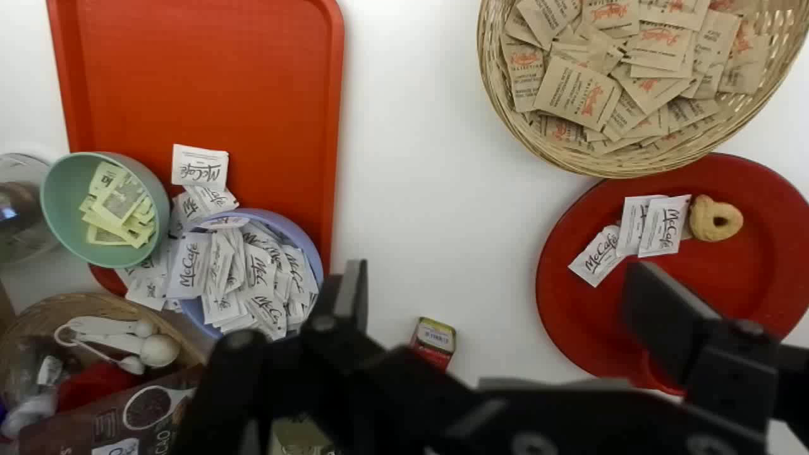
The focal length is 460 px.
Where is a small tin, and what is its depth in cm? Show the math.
Position in the image: (434, 339)
Endpoints: (413, 333), (454, 351)
Size in pixels = sqrt((454 - 413)^2 + (351 - 333)^2) = 45 px
Actual size: about 4.8 cm
Distance = focal length * actual size / size in pixels = 460 * 4.8 / 45 = 49.1 cm
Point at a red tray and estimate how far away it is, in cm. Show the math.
Position in the image: (209, 95)
Endpoints: (67, 136), (339, 136)
Size in pixels = 339 - 67 = 272 px
Actual size: about 30.0 cm
Distance = focal length * actual size / size in pixels = 460 * 30.0 / 272 = 50.7 cm
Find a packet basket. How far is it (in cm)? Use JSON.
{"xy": [524, 135], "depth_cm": 38.1}
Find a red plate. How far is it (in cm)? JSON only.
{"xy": [569, 304], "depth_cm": 48.6}
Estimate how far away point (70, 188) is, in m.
0.50
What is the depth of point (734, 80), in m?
0.36
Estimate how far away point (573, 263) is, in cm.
47.2
